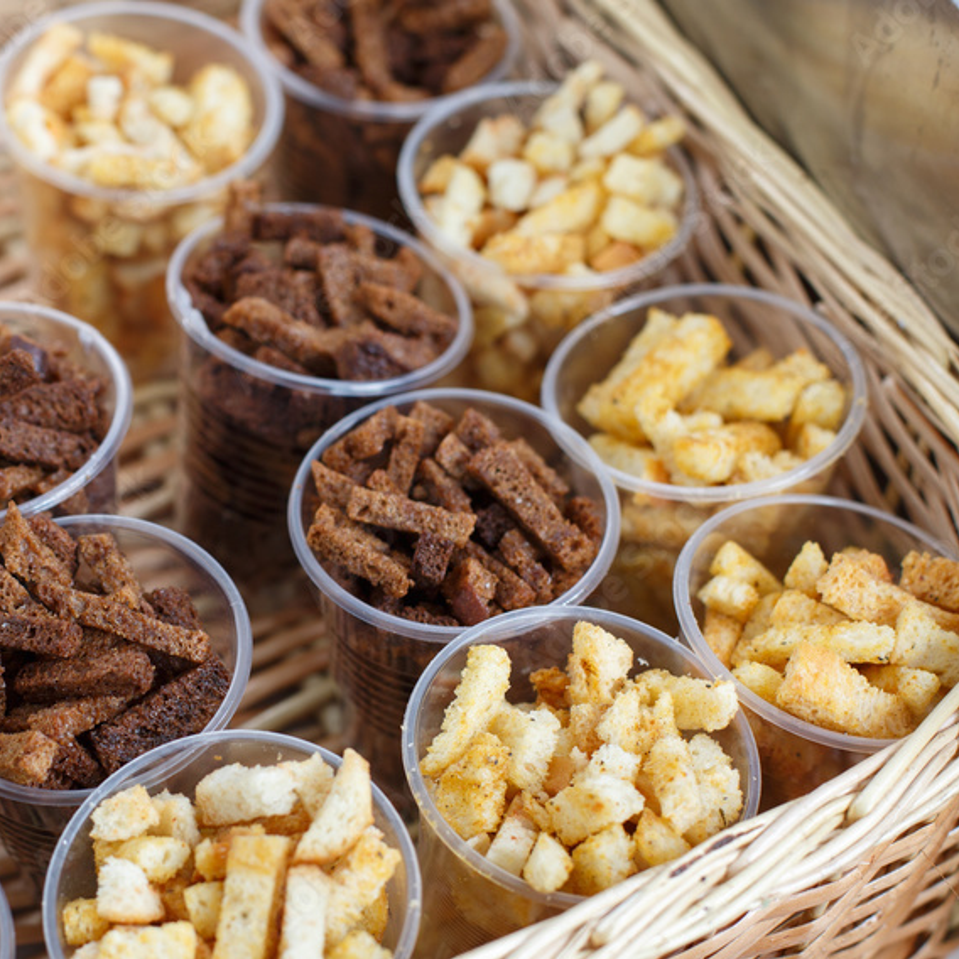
Prompt: Jaw opening for the clear plastic cup located at x=406, y=642?
Response: ~7.3 centimeters

Prompt: I'm trying to figure out if the clear plastic cup located at x=406, y=642 or the light beige crouton located at x=249, y=924 is closer to the camera. Which?
Response: the light beige crouton

Prompt: Let me check the distance from the clear plastic cup located at x=406, y=642 to the cup rim located at x=152, y=779.
Response: ~7.3 centimeters

